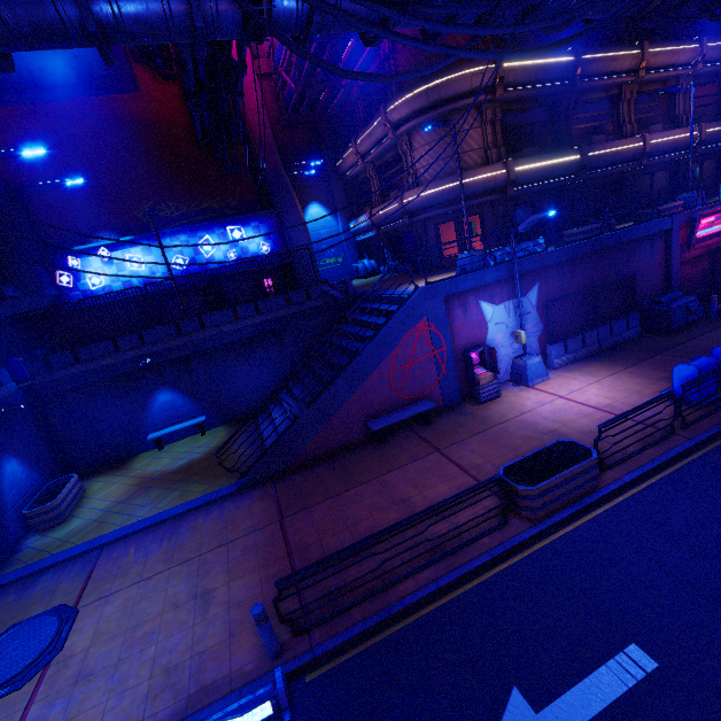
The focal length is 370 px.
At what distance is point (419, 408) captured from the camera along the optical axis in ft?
42.0

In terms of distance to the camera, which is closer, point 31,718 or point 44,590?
point 31,718

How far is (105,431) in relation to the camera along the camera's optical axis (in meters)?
15.8

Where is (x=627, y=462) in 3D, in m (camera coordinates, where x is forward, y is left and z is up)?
(8.98, -6.50, -2.47)

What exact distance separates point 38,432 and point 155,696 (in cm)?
1274

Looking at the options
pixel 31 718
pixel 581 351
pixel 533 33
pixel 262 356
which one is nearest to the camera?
pixel 31 718

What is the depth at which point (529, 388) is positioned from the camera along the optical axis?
13.9m

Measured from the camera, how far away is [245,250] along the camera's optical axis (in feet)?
73.4

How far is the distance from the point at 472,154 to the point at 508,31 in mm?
13725

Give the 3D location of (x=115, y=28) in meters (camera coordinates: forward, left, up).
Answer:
(5.65, 3.78, 5.14)

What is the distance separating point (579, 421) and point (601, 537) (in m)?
4.44

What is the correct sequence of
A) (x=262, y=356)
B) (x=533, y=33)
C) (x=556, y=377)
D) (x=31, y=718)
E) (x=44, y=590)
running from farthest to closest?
(x=533, y=33) → (x=262, y=356) → (x=556, y=377) → (x=44, y=590) → (x=31, y=718)

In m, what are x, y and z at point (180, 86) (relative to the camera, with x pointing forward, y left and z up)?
(20.38, 9.99, 15.24)

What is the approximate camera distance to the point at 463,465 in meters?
10.4

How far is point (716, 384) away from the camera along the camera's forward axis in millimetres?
10655

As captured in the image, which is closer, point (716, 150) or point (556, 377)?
point (556, 377)

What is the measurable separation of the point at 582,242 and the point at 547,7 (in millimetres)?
8789

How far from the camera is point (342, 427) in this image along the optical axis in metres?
12.6

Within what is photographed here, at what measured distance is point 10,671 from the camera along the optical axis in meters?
7.22

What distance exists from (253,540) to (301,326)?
1060 centimetres

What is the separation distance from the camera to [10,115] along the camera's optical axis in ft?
59.6

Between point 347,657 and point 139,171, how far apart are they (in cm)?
2428

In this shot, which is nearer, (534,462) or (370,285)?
(534,462)
